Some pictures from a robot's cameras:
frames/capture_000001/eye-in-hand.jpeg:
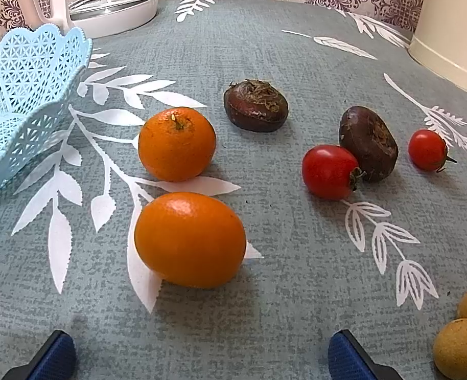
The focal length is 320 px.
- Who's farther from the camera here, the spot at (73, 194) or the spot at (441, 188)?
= spot at (441, 188)
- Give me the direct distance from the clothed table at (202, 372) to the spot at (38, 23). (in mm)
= 398
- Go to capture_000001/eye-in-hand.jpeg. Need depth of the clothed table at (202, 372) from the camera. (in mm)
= 96
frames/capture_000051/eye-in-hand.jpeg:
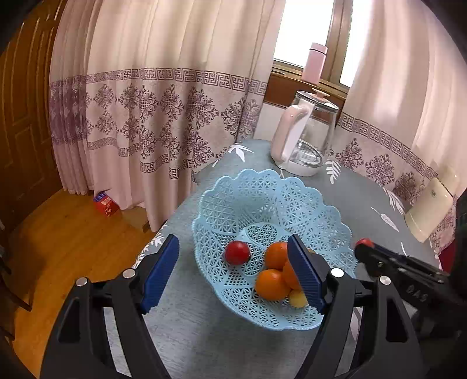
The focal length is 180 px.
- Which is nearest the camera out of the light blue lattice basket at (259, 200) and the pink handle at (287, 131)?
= light blue lattice basket
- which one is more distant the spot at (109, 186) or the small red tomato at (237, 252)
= spot at (109, 186)
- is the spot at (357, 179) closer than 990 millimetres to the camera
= Yes.
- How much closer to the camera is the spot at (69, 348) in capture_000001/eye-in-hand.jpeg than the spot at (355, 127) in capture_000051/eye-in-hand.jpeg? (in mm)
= 372
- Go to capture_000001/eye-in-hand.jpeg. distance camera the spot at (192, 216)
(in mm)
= 106
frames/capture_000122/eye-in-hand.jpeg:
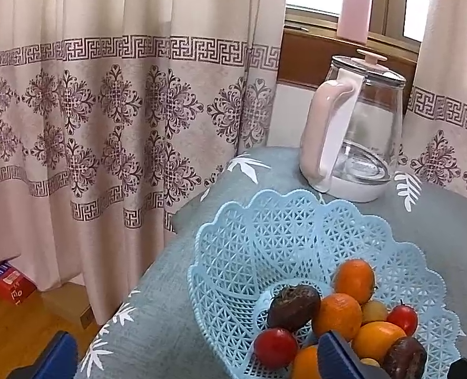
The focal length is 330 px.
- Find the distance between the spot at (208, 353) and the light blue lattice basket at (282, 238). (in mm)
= 126
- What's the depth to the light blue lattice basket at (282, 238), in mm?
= 289
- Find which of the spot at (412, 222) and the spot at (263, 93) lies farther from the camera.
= spot at (263, 93)
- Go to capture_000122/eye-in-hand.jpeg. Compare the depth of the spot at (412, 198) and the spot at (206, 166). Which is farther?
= spot at (206, 166)
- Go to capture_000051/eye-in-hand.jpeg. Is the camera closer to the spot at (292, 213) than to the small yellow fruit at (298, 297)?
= No.
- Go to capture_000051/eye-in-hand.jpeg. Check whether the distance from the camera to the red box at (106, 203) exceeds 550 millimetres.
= Yes.
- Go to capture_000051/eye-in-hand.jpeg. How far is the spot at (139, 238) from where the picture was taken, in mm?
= 967
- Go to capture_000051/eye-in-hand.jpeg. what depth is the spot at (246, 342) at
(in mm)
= 134
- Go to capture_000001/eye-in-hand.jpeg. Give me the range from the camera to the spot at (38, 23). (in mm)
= 288
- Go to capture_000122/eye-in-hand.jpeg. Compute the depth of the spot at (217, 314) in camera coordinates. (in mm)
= 207
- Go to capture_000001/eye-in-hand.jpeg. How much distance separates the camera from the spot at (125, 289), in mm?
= 118
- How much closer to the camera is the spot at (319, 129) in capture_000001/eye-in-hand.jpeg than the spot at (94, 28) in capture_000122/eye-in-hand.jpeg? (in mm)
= 384
